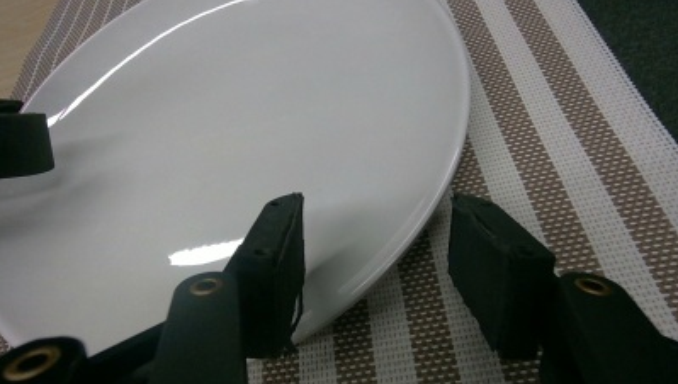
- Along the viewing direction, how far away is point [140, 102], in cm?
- About 18.6 cm from the camera.
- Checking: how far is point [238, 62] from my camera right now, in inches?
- The depth is 7.2 in.
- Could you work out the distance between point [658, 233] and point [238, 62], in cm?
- The distance is about 17.8 cm.
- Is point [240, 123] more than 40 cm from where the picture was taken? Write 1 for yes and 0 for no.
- 0
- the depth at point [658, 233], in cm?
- Its depth is about 10.4 cm.
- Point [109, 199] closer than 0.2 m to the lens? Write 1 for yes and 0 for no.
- 1
